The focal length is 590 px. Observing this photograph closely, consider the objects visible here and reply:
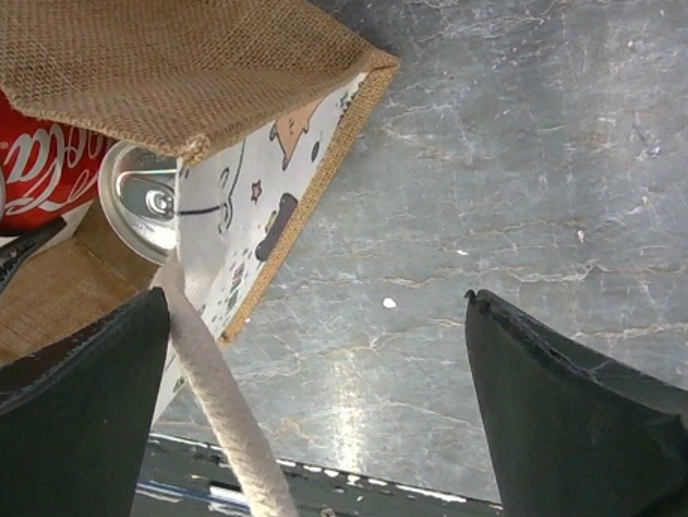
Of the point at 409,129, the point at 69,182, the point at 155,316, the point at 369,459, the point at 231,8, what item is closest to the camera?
the point at 155,316

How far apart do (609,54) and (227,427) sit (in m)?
0.224

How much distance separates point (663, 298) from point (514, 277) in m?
0.072

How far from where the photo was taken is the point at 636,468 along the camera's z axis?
0.072m

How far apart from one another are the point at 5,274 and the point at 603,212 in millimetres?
260

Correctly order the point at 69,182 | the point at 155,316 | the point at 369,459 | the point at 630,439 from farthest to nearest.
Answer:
the point at 369,459
the point at 69,182
the point at 155,316
the point at 630,439

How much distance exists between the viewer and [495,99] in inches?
10.82

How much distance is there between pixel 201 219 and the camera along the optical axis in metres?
0.167

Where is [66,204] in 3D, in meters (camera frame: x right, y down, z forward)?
(-0.109, -0.021, 0.225)

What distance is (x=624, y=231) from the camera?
289mm

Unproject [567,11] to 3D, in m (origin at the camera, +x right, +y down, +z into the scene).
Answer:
(0.095, -0.106, 0.250)

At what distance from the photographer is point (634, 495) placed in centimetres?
7.3

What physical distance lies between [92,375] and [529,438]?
0.256ft

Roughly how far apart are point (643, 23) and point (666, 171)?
6.8 centimetres

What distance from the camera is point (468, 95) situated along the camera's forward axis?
27.7cm

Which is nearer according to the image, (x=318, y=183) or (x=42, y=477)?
(x=42, y=477)

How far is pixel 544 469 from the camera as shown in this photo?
10.1 cm

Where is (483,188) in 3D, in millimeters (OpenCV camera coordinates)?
(70, -36, 297)

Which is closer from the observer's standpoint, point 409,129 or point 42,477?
point 42,477

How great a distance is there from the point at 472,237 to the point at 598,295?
0.234ft

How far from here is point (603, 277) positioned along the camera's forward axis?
30.3 centimetres

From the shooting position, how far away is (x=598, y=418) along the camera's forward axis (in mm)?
81

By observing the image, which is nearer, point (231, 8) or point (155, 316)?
point (155, 316)
